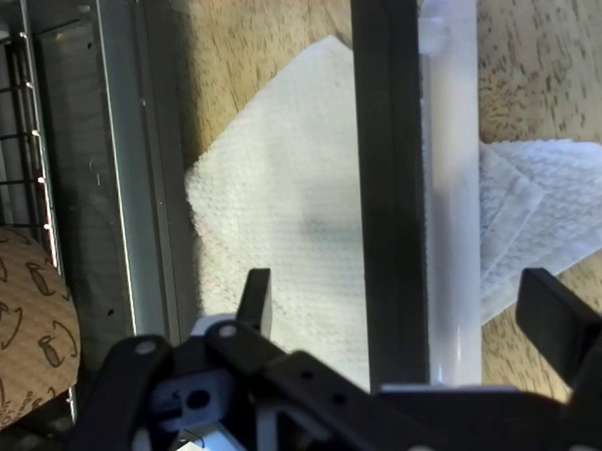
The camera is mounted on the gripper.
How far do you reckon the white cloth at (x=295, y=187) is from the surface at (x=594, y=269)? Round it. ~14 centimeters
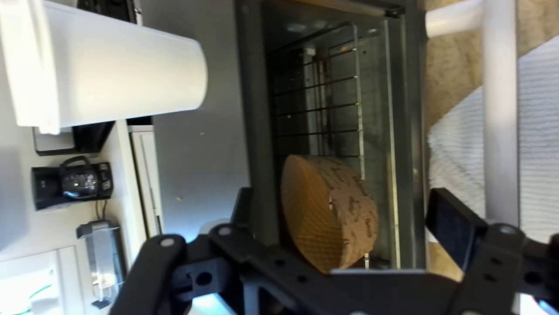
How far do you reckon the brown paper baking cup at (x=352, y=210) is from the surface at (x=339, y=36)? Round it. ~21 centimeters
